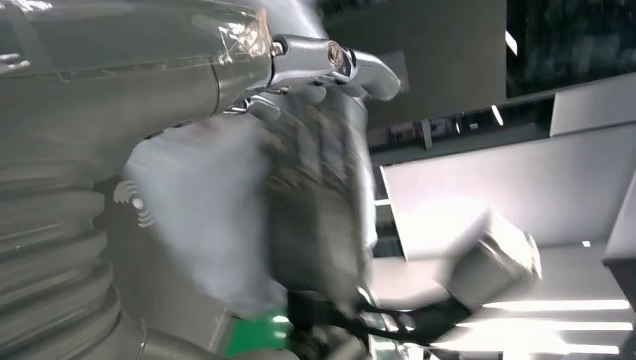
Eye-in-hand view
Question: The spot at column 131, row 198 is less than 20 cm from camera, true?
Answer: no

